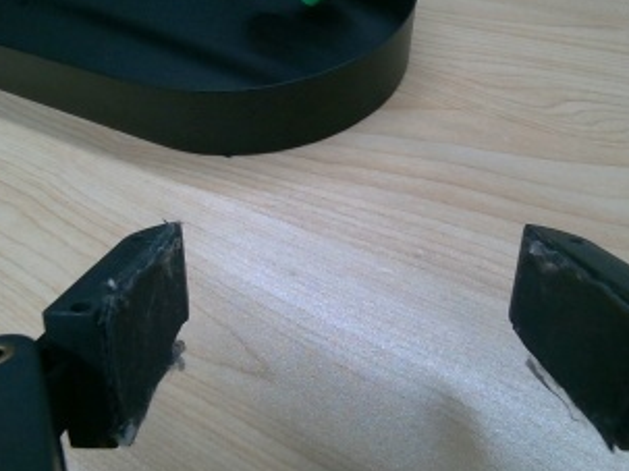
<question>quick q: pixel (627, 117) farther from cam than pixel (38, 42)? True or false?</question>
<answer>false</answer>
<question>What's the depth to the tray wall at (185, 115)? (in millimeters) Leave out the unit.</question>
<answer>165</answer>
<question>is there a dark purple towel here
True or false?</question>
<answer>false</answer>
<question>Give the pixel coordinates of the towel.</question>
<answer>not visible</answer>
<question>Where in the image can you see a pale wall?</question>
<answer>no pale wall in view</answer>
